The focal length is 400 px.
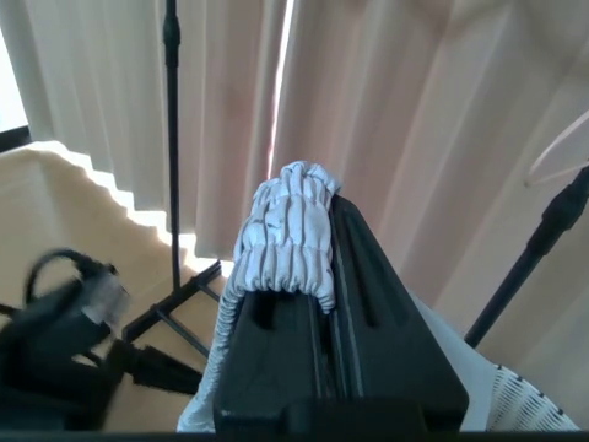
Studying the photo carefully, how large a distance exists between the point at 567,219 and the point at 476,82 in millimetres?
307

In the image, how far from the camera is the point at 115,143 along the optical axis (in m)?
1.186

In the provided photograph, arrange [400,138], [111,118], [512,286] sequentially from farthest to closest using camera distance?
[111,118] → [400,138] → [512,286]

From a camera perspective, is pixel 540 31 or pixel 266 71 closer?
pixel 540 31

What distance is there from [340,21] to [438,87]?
209mm

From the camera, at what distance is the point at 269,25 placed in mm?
777

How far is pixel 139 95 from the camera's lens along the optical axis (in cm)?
97.4

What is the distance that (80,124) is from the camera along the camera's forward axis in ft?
4.226

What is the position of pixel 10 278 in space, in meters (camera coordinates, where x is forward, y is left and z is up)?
(1.194, 0.880, -0.177)

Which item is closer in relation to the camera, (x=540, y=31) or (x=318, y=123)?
(x=540, y=31)

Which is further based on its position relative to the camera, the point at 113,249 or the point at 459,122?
the point at 113,249

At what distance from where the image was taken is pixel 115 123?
1.137 m

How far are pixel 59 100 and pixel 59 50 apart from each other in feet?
0.617

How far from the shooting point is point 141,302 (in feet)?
3.855

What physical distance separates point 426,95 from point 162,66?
61.0 centimetres

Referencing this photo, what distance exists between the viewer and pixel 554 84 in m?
0.590

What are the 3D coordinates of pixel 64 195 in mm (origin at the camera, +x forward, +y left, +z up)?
(1480, 876, 96)

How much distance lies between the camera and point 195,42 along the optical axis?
0.905m

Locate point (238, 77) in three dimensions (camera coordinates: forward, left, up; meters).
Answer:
(0.840, 0.119, 0.304)

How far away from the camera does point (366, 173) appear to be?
0.823m

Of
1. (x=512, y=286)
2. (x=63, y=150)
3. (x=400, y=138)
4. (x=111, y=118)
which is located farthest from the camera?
(x=63, y=150)

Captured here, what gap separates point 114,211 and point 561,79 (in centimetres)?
136.5

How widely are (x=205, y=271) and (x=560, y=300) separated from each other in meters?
0.941
